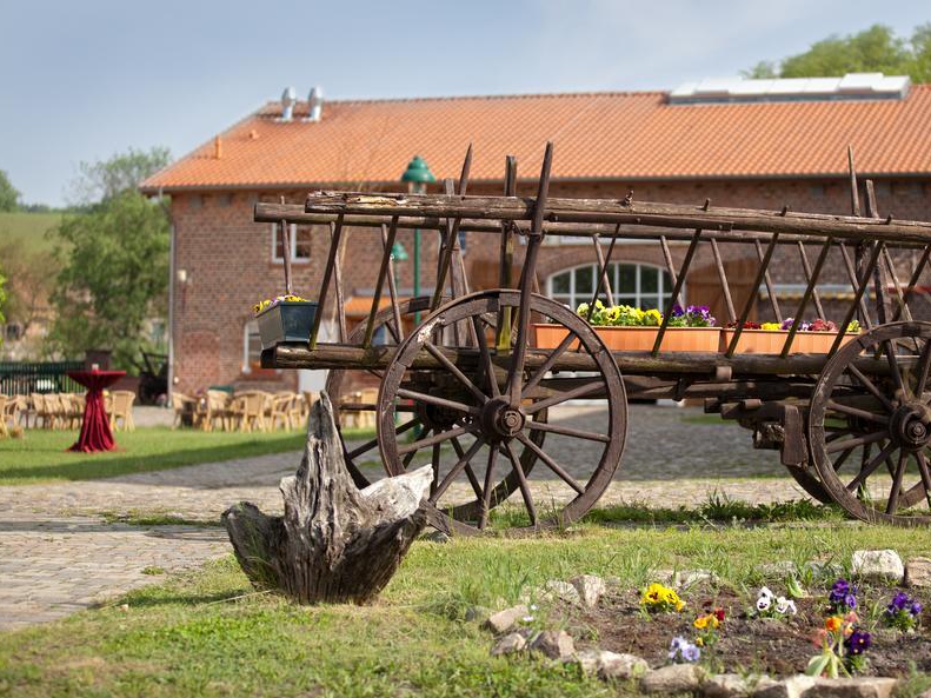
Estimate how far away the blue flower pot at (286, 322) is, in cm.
737.9
